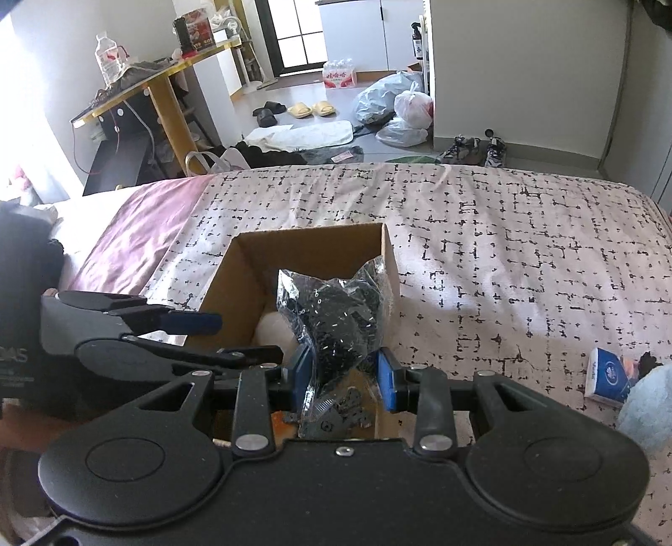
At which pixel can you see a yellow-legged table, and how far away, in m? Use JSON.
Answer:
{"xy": [164, 97], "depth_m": 0.727}

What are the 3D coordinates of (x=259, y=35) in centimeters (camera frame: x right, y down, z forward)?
(-82.4, -237.0, 229.8)

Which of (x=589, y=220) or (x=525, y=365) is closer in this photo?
(x=525, y=365)

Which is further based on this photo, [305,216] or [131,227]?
[131,227]

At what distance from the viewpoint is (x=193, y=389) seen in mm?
76

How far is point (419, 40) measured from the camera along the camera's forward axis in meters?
1.208

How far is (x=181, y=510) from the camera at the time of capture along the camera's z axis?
0.116 feet

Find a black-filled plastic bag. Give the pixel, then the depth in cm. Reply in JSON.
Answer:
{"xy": [336, 318], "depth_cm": 14.1}

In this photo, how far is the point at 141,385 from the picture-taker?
0.336 ft

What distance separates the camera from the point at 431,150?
1.353 m

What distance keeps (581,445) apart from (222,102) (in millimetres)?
1927

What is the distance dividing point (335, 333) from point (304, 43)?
3237 mm

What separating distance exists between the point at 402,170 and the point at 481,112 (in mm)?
1042

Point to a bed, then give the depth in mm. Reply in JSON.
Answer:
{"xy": [524, 261], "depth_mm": 349}

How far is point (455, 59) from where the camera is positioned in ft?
3.340

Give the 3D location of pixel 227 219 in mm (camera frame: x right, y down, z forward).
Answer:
(-196, -100, 499)

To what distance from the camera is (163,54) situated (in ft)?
3.478

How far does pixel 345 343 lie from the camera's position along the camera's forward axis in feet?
0.448

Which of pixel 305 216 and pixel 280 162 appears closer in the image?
pixel 305 216

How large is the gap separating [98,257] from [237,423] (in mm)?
682
